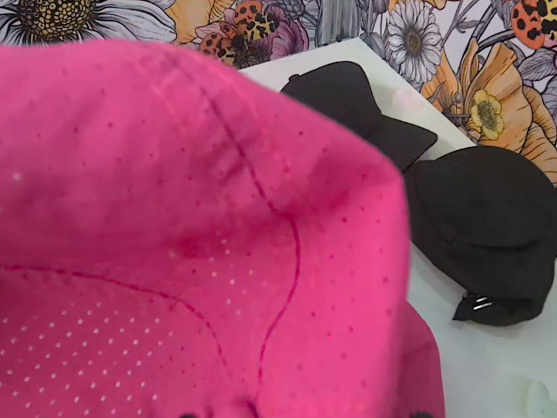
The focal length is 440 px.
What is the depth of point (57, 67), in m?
0.074
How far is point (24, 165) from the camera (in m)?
0.073
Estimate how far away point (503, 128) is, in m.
0.547
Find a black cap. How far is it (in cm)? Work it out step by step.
Pixel: (335, 87)
Edge pixels: (309, 71), (427, 149)
Apparent size = √((427 − 309)² + (149 − 71)²) = 141 px
Actual size ≈ 17.1 cm
Depth = focal length × actual size ÷ apparent size = 440 × 17.1 ÷ 141 = 53.4 cm
